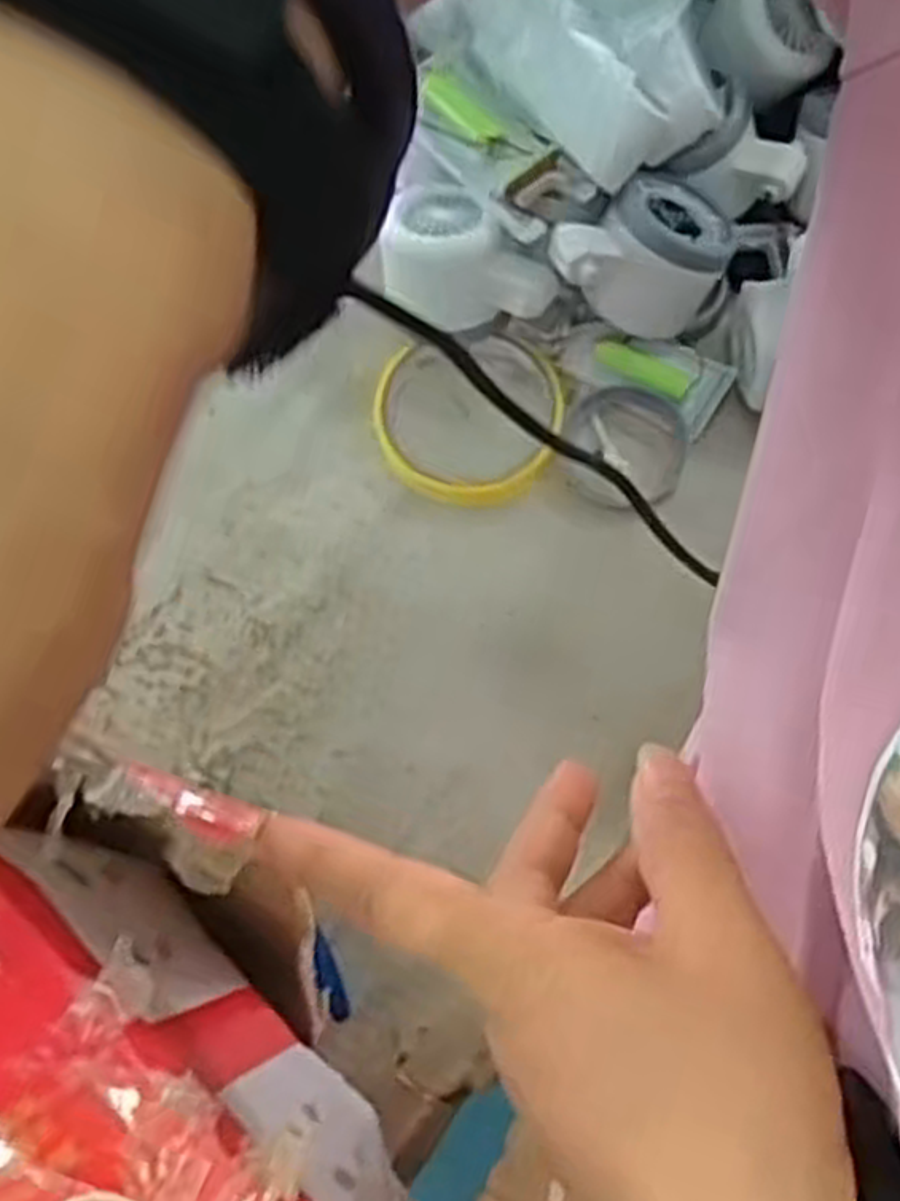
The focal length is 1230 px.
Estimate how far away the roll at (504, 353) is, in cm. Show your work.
Edge pixels: (370, 416), (564, 416)
Physical size ≈ 9.0 cm
Size in pixels = 564 - 370 = 194 px
Distance from the camera = focal length × physical size / size in pixels = 1230 × 9.0 / 194 = 57.1 cm
